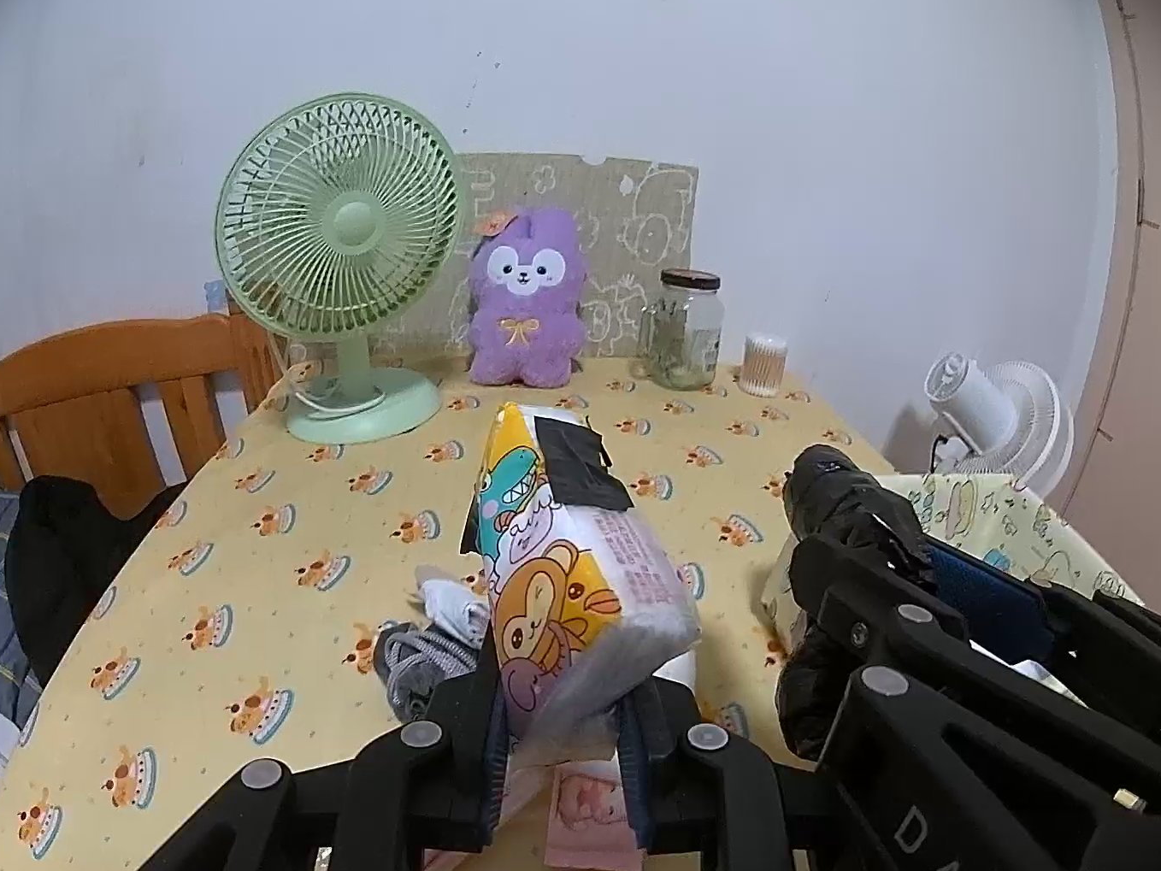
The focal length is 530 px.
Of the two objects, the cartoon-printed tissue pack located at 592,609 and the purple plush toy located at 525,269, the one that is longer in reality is the purple plush toy.
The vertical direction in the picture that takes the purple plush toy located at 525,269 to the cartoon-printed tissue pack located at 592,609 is down.
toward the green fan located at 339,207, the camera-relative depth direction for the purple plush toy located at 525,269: closer
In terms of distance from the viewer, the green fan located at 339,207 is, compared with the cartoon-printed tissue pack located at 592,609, farther.
